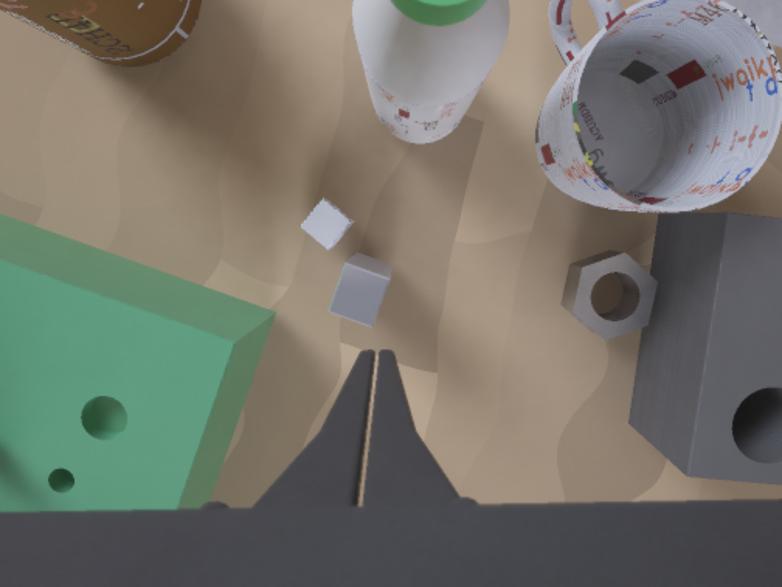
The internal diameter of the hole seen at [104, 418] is 2 cm.
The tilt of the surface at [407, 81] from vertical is 20 degrees.
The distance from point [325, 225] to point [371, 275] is 6 cm.
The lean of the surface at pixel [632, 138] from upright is 90 degrees.
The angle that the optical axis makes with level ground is 82 degrees.
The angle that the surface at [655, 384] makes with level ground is 90 degrees.
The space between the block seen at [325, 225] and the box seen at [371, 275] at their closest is 1 cm.
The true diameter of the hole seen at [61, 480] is 1 cm.
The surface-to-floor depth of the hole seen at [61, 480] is 1 cm.
